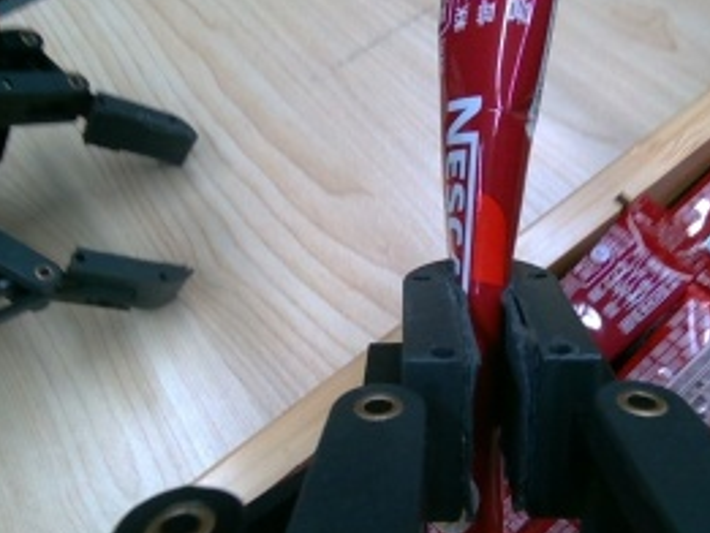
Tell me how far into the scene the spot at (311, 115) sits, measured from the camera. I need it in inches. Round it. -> Somewhere near 11 in.
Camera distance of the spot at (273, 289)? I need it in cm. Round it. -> Depth: 23 cm.
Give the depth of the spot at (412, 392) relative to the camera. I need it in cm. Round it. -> The camera is 7 cm from the spot at (412, 392).
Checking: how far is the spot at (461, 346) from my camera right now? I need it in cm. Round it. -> The spot at (461, 346) sits about 8 cm away.
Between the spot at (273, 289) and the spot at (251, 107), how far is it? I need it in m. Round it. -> Estimated: 0.10 m.
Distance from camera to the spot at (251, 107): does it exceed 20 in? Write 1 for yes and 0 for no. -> 0
